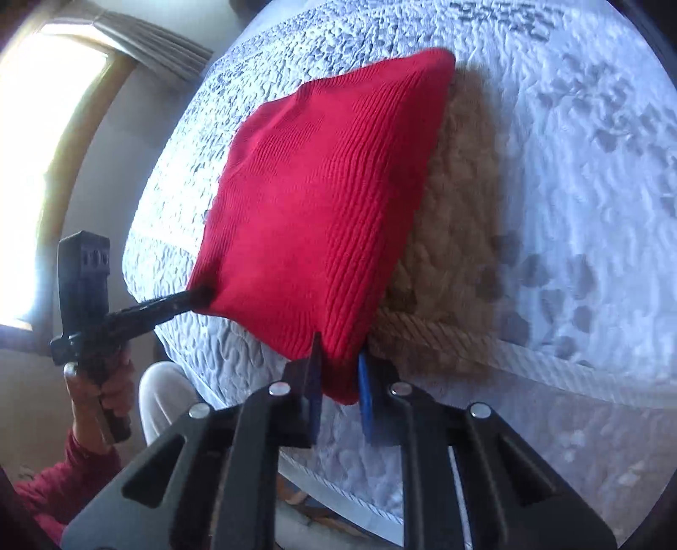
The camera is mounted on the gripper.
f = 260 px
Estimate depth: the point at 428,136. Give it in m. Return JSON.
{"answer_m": 0.154}

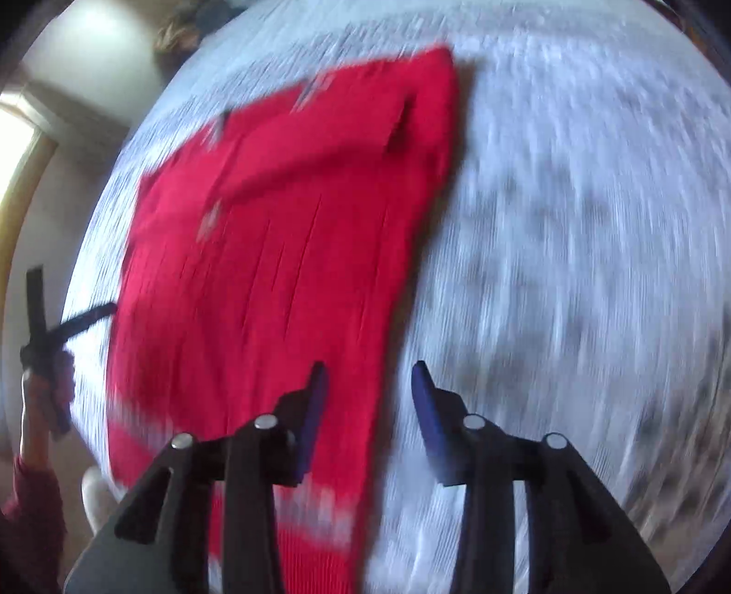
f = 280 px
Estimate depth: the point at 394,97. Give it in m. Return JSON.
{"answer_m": 0.215}

